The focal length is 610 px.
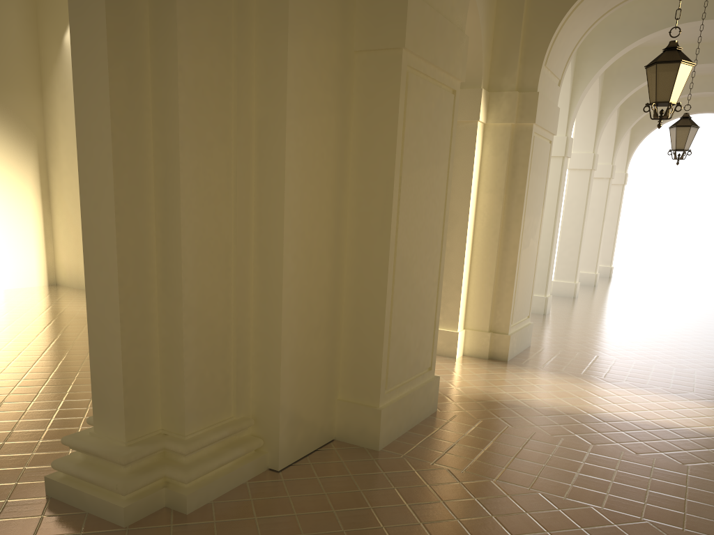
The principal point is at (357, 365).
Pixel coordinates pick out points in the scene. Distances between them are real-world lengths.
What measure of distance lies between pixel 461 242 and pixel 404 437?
418 cm

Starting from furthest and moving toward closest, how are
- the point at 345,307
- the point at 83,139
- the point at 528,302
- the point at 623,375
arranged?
1. the point at 528,302
2. the point at 623,375
3. the point at 345,307
4. the point at 83,139

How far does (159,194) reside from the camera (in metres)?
4.36

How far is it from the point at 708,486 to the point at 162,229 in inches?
203

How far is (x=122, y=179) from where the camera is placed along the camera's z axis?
4122mm

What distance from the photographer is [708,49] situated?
15.1 metres

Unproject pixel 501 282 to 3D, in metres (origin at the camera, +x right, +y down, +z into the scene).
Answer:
(2.27, -1.29, 9.59)

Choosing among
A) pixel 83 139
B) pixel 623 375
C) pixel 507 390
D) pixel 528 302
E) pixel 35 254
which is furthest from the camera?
pixel 35 254

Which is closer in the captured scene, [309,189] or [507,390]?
[309,189]

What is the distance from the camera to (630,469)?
229 inches

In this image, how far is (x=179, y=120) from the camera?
13.6 feet

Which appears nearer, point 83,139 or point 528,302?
point 83,139

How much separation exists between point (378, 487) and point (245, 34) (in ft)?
12.0

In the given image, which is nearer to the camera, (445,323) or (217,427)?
(217,427)

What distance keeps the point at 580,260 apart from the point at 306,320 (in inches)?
566

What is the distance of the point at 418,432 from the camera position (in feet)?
21.2

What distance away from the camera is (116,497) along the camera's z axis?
4426mm

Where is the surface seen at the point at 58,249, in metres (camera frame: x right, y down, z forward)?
(-7.14, -2.78, 14.63)

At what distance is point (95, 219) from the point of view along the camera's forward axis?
4220 mm

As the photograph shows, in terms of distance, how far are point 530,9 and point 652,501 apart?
707 centimetres

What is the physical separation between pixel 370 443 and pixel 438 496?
1.09 metres

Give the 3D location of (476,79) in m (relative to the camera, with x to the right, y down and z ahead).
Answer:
(1.72, -4.11, 8.77)

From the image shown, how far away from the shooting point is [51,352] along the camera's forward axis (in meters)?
8.78
